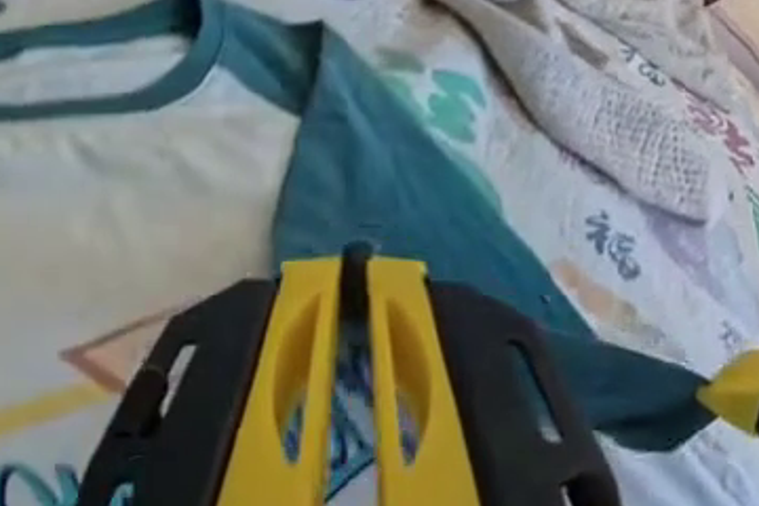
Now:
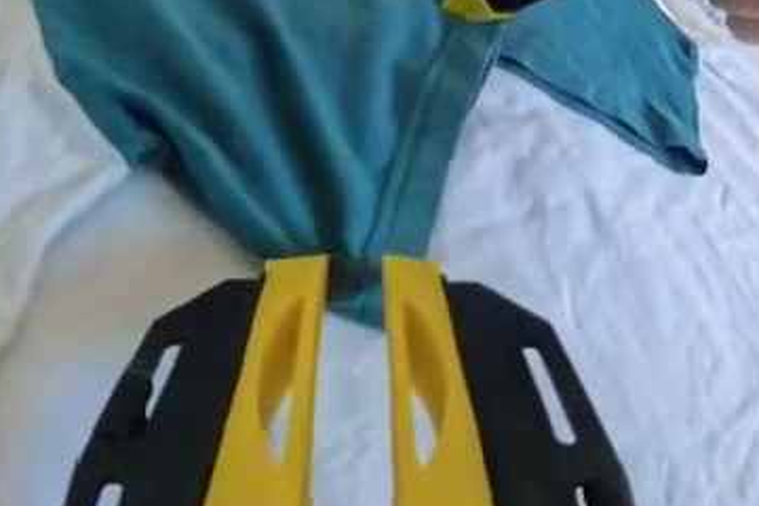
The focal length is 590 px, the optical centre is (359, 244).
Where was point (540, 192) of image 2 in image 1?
out of view
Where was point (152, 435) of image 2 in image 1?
on the gripper
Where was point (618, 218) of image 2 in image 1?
out of view
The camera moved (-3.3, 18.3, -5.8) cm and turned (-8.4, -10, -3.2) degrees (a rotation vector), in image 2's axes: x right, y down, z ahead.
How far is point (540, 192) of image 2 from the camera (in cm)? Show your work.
Same point in image 1: out of view, so can't triangulate
Depth ≈ 26.2 cm
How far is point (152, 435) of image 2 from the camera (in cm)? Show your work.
Same point in image 1: it moves with the camera, so can't triangulate
Depth ≈ 8.0 cm
